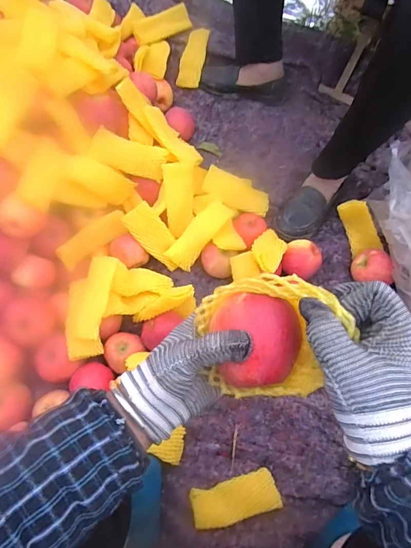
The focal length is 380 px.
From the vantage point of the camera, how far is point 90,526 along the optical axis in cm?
26.8

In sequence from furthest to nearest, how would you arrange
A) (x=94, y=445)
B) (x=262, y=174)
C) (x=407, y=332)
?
(x=262, y=174), (x=94, y=445), (x=407, y=332)

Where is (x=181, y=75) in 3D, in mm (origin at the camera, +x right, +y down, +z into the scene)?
(-66, -533, 1016)

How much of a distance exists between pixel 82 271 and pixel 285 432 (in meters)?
0.50

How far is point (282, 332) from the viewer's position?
288mm

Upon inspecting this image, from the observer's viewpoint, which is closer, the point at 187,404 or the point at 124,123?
the point at 187,404

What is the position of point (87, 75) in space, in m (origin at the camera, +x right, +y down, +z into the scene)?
(-0.229, -0.384, 0.731)

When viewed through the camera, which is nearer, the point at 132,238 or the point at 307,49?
the point at 132,238

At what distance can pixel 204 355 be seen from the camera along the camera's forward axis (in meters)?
0.28

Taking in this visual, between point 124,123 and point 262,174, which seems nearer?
point 124,123

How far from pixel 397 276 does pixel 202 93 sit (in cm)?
68.1

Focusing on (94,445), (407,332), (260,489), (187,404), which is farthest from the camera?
(260,489)

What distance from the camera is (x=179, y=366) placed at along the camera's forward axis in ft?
0.93

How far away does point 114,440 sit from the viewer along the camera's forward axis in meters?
0.27

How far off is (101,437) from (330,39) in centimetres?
109.8

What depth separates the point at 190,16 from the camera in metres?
1.06

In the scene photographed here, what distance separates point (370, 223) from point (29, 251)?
2.209 ft

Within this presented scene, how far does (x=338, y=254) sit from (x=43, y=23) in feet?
2.45

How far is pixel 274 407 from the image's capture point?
729mm

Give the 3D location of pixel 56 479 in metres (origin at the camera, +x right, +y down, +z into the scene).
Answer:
(-0.102, 0.140, 0.258)

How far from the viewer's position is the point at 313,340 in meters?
0.25

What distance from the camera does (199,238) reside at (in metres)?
0.78

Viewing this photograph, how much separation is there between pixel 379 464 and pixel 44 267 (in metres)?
0.65
